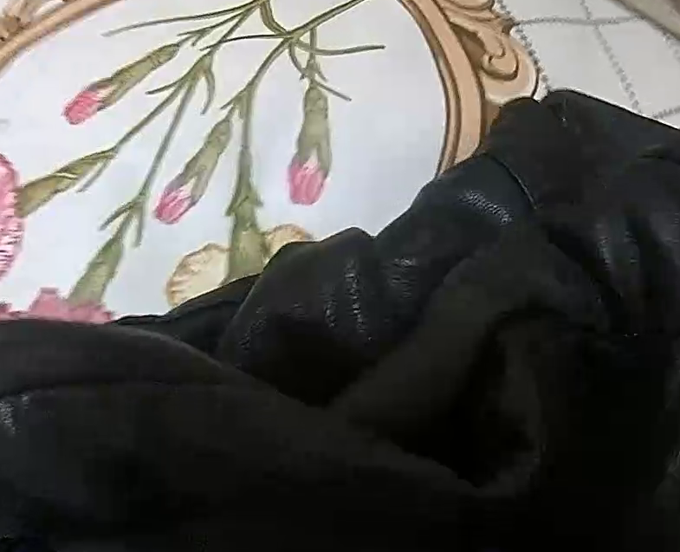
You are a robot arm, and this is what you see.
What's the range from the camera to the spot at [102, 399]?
7.9 cm
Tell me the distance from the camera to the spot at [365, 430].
9.3 cm
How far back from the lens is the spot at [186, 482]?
8.5 cm
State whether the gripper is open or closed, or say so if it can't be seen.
No gripper is visible.
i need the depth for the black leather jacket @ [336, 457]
9.0 cm
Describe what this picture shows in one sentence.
A crumpled black garment with a leathery sheen lies over a light surface printed with pink flowers, green stems and an ornate brown and gold frame design.
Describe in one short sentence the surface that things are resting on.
It is a light surface with a printed pattern of pink flowers and green stems inside an ornate frame.
